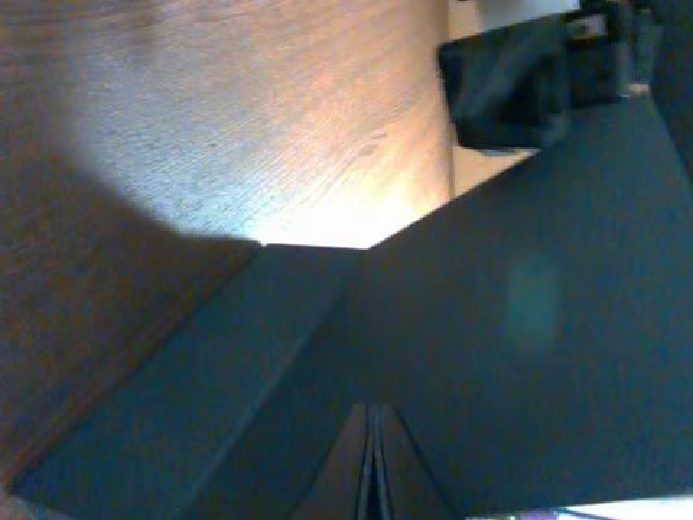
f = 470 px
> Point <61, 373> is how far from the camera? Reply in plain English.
Close to 21.5 cm.
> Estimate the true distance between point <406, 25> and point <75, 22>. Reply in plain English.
~47.4 cm
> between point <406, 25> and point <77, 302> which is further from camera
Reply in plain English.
Point <406, 25>, by depth.
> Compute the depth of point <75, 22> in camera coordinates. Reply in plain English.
Approximately 20.7 cm.
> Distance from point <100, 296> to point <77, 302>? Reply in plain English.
They're about 1.2 cm apart.
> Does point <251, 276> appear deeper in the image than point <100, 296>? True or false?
true
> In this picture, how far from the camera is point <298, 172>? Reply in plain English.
About 38.6 cm.
